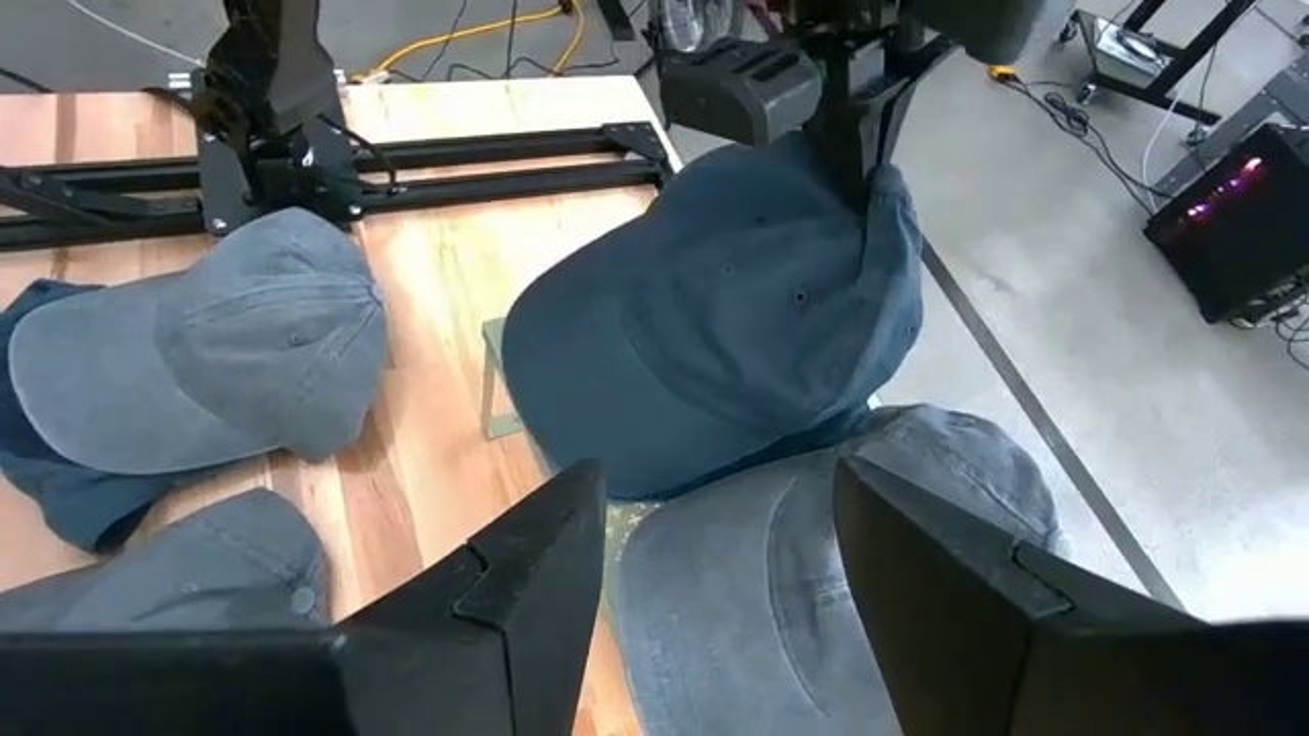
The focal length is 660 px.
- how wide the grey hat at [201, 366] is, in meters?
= 0.143
